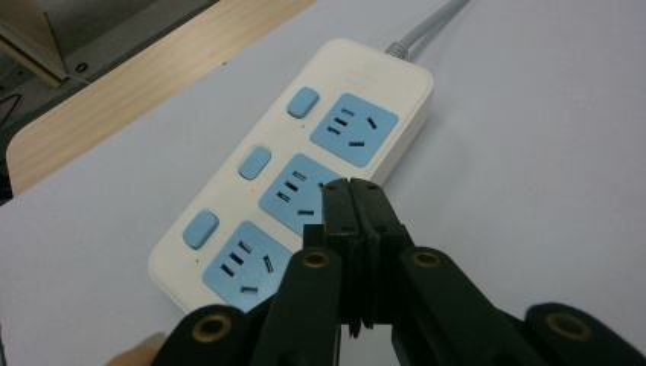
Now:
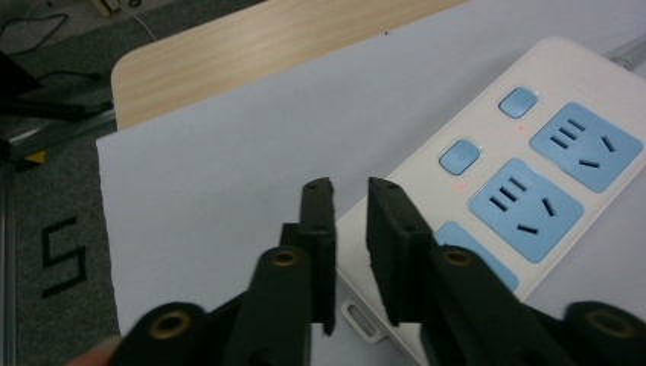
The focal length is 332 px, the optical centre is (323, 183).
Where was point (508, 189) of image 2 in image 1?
[291, 182]
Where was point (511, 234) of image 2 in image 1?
[292, 220]
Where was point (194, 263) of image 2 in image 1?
[71, 305]
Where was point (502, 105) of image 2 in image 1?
[290, 109]
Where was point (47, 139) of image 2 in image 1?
hidden
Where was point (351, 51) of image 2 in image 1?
[195, 85]
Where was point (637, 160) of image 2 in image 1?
[394, 132]
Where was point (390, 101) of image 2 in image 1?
[228, 123]
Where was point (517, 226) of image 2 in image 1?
[297, 212]
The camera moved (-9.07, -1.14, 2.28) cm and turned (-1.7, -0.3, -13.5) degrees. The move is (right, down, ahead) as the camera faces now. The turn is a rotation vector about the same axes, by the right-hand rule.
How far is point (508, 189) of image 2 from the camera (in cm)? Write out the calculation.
In image 1: (291, 182)
Lens distortion: small
Corrected for the turn = (291, 182) rotated by (1.7, 0.3, 13.5) degrees = (295, 165)
Disparity in x = 295 − 508 = -213 px
Pixels from centre = 295 − 323 = -28 px
Depth = (focal length × move right − pixels from centre × move ahead) / disparity = (332 × (-9.07) − (-28) × 2.28) / (-213) = (-3011.24 − (-63.84)) / (-213) = -2947.4 / (-213) = 13.8 cm
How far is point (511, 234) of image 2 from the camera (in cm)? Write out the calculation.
In image 1: (292, 220)
Lens distortion: small
Corrected for the turn = (292, 220) rotated by (1.7, 0.3, 13.5) degrees = (287, 202)
Disparity in x = 287 − 511 = -224 px
Pixels from centre = 287 − 323 = -36 px
Depth = (focal length × move right − pixels from centre × move ahead) / disparity = (332 × (-9.07) − (-36) × 2.28) / (-224) = (-3011.24 − (-82.08)) / (-224) = -2929.16 / (-224) = 13.1 cm
